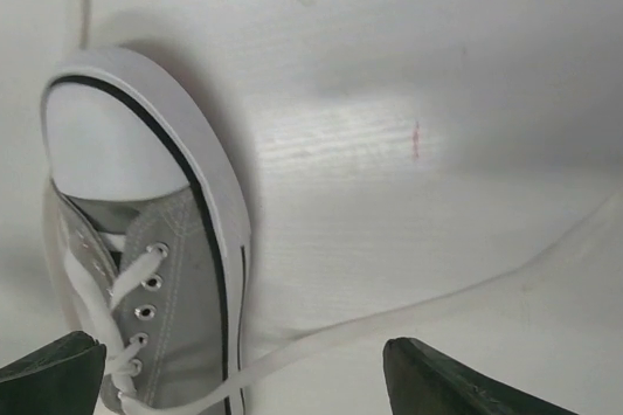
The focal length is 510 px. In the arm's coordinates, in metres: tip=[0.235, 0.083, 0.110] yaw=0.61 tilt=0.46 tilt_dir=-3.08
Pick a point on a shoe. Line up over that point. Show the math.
Shoe: at (146, 214)
Where the gripper would land: (333, 189)
Gap right in the image ≈ -0.070 m
Gap up in the image ≈ -0.006 m
Image right, in the arm's axes = (cos(yaw), sin(yaw)) = (cos(0.61), sin(0.61)) = (0.820, 0.573)
Image up, in the arm's axes = (-sin(yaw), cos(yaw)) = (-0.573, 0.820)
Move = gap right * image right + gap up * image up = -0.070 * (0.820, 0.573) + (-0.006) * (-0.573, 0.820) = (-0.054, -0.045) m
Target = tip + move = (0.235, 0.083) + (-0.054, -0.045) = (0.181, 0.038) m
Distance to move = sqrt((-0.054)^2 + (-0.045)^2) = 0.070 m
Lined up before moving (within 0.02 m)? 0.070 >= 0.02, so no
